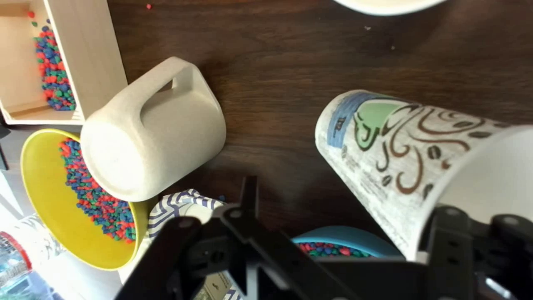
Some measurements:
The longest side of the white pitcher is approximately 12.3 cm.
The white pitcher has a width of 8.4 cm.
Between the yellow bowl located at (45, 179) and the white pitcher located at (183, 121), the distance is 24.9 cm.
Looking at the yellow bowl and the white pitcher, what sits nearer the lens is the white pitcher.
